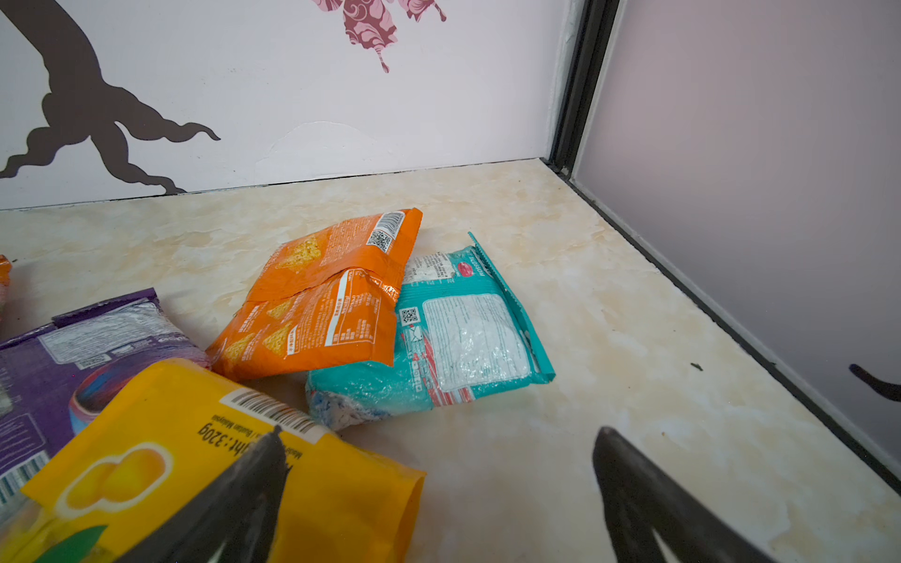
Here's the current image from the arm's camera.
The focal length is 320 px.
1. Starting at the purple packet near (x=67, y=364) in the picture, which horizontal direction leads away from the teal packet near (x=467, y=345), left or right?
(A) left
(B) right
A
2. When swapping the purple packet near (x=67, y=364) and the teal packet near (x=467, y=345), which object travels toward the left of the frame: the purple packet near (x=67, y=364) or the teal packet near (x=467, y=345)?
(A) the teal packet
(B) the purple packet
A
